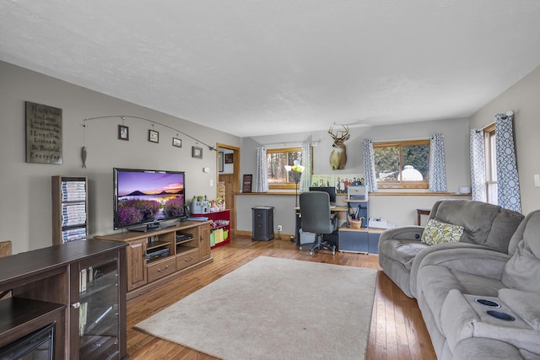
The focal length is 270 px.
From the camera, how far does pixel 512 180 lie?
297 cm

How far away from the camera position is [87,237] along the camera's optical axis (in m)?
2.98

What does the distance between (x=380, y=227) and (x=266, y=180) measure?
8.38 feet

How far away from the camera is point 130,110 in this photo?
3582 millimetres

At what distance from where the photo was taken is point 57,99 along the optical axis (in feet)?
9.10

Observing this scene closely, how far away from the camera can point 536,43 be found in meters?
2.11

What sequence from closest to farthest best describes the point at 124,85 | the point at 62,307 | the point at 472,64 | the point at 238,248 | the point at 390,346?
1. the point at 62,307
2. the point at 390,346
3. the point at 472,64
4. the point at 124,85
5. the point at 238,248

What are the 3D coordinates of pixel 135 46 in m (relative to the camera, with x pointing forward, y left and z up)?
(2.12, 1.07, 1.06)

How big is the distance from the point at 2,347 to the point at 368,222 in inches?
184

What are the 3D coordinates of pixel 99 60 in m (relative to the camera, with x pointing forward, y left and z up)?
(2.35, 1.51, 1.06)

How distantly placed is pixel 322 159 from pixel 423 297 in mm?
3676

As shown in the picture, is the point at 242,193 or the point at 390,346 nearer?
the point at 390,346

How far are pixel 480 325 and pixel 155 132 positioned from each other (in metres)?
4.07

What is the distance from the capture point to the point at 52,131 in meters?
2.72

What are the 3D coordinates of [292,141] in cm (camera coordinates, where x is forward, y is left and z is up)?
(579, -49, 85)

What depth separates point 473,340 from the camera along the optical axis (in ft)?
3.96

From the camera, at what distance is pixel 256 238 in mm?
5637

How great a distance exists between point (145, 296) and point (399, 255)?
2.82 metres

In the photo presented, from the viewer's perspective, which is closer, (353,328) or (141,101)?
(353,328)

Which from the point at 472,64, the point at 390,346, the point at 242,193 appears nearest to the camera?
the point at 390,346

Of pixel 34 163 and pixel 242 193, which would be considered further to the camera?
pixel 242 193

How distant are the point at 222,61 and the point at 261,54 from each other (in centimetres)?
37

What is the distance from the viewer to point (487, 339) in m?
1.20
